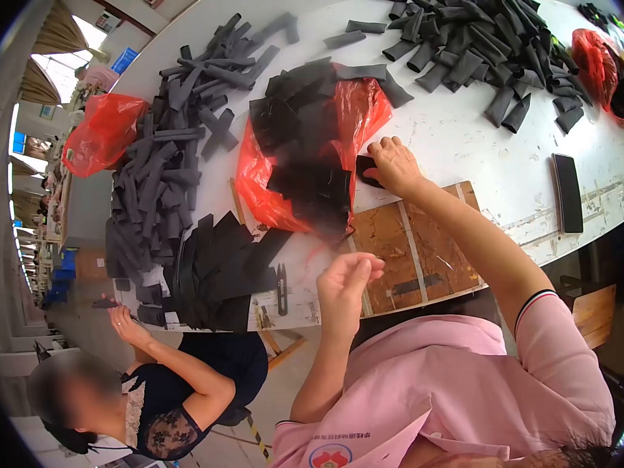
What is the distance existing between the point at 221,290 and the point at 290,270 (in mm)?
159

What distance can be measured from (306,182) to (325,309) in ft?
0.792

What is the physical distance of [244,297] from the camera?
0.483 metres

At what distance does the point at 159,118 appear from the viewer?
541 mm

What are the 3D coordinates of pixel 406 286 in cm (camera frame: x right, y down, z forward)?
(15.5, 8.8, 36.9)

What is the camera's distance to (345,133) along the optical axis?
0.382 metres

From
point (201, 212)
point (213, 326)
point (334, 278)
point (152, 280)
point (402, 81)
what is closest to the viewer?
point (334, 278)

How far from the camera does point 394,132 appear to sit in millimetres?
402

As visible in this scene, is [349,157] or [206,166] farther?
[206,166]

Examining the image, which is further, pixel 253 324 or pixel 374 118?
pixel 253 324

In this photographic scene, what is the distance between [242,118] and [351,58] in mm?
309

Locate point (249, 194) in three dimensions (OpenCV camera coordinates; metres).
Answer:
(-0.115, -0.072, 0.428)

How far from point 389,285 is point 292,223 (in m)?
0.195

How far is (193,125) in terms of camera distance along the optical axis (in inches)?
23.15

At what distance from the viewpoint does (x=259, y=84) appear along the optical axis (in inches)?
20.86

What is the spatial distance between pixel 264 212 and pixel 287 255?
0.096 m

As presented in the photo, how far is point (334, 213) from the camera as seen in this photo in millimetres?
400

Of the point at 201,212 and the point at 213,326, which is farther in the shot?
the point at 201,212

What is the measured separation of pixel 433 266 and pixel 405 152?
192 millimetres

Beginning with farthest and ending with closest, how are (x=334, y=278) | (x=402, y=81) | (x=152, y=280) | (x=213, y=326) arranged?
(x=152, y=280) → (x=213, y=326) → (x=402, y=81) → (x=334, y=278)

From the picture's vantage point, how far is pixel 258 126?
1.620ft

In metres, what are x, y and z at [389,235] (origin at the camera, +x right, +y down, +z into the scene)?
(0.128, 0.003, 0.385)

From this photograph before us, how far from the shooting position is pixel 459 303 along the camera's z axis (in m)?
0.382
